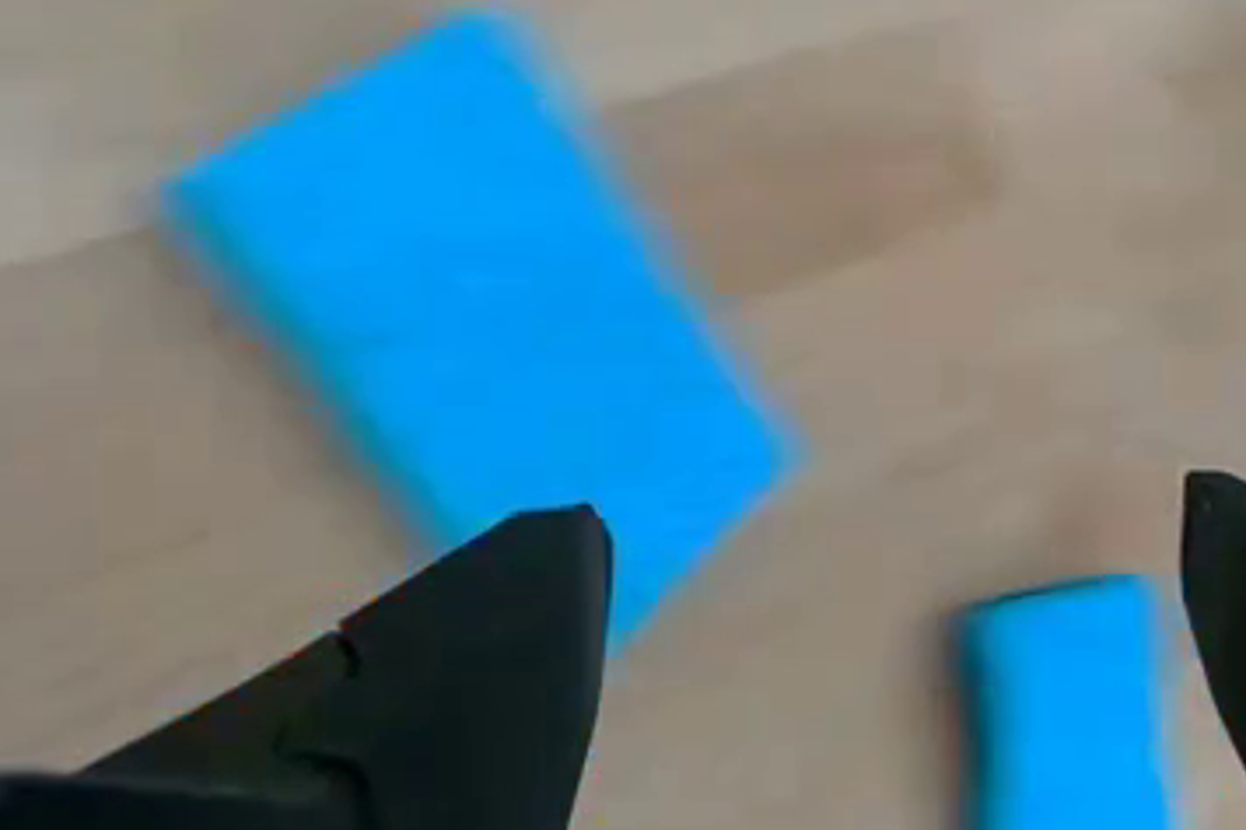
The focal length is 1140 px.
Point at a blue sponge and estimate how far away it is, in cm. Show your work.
Position in the image: (407, 222)
Opposite edges: (322, 94), (678, 580)
Apparent size = sqrt((678 - 322)**2 + (580 - 94)**2) = 602 px
True size ~ 10.2 cm
Depth = focal length * true size / apparent size = 1140 * 10.2 / 602 = 19.3 cm
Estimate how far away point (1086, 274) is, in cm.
31.7
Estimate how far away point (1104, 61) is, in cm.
33.5
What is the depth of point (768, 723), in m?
0.232
